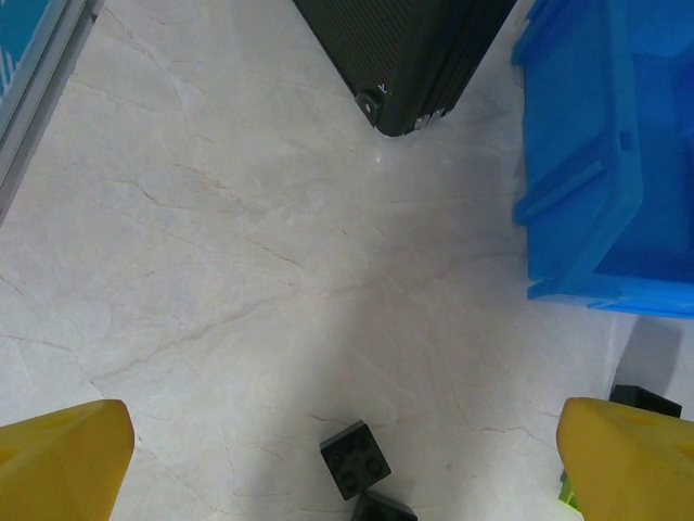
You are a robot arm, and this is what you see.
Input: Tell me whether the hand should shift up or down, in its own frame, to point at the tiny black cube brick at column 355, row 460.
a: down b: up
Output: a
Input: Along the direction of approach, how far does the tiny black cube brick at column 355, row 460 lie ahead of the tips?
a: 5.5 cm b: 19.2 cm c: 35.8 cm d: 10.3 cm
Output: d
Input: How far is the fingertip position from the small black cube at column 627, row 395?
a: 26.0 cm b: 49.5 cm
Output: a
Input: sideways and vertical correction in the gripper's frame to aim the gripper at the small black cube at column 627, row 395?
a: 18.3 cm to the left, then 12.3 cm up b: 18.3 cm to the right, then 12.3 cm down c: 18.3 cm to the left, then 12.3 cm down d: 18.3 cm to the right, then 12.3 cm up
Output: b
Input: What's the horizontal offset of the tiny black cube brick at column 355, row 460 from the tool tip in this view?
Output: 0.8 cm to the right
